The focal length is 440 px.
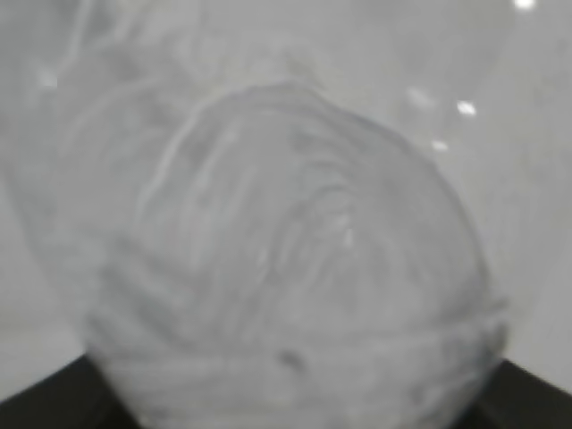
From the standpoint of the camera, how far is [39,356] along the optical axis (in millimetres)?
267

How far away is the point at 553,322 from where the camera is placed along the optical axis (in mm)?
265
